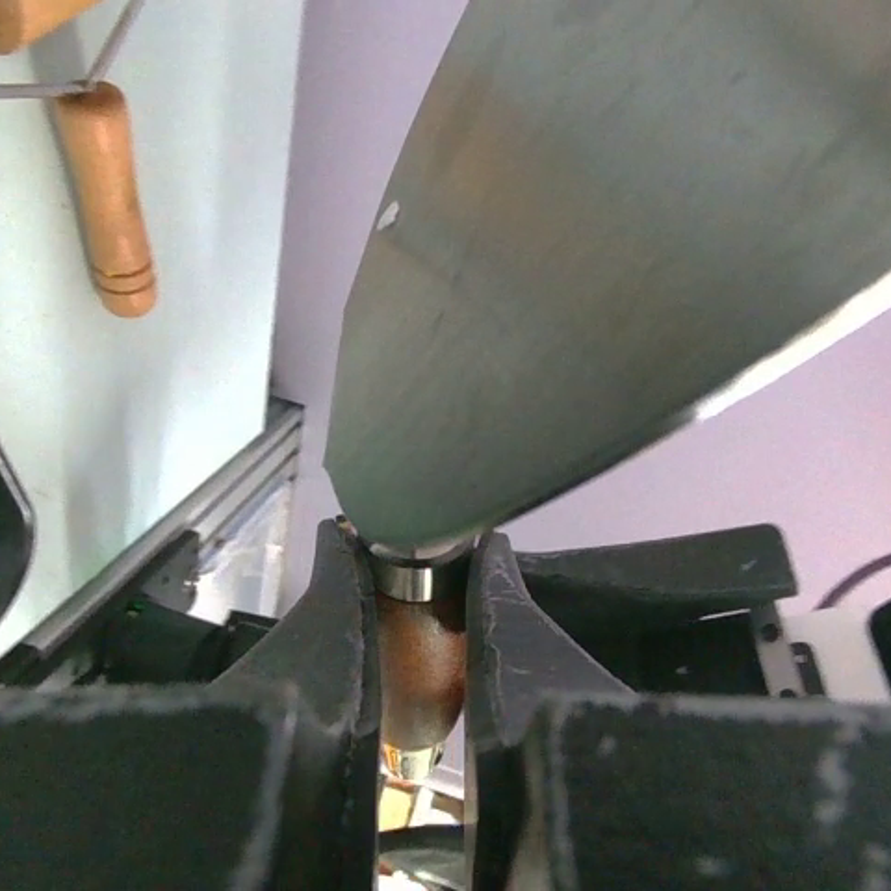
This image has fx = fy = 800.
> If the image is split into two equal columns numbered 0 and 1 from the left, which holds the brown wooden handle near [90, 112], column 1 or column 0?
Column 0.
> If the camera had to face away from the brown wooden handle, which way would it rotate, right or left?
Right.
